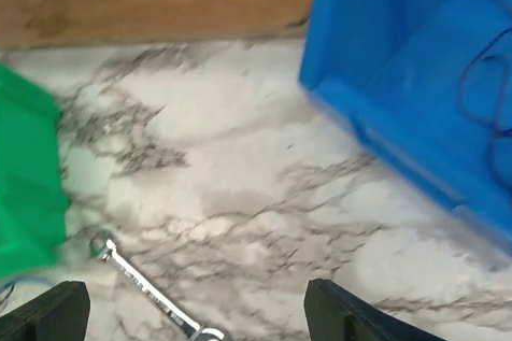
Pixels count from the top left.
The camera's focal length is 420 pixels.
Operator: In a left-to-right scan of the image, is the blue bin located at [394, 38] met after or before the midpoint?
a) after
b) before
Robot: a
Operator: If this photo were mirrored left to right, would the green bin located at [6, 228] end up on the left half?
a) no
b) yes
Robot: a
